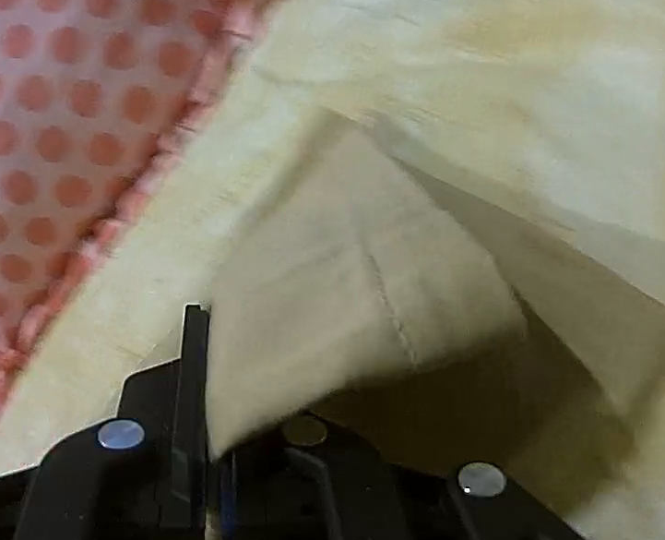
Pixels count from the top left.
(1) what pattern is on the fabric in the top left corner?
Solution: reddish polka dots
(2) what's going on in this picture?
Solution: a black gripper is at a piece of tan fabric with a stitched seam, over a pale yellowish cloth with a ruffled, dotted pink fabric off to the side.
(3) Nearer to camera: the point at 534,92, or the spot at 177,149?
Solution: The point at 534,92
(4) how far away is the spot at 576,148 from the point at 534,92
Give it in millimetres.
Solution: 30mm
(5) How far away does the spot at 623,463 sit from the point where this was shot? Give it in millimetres.
Solution: 103mm
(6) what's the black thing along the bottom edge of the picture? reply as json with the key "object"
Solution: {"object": "robot gripper"}
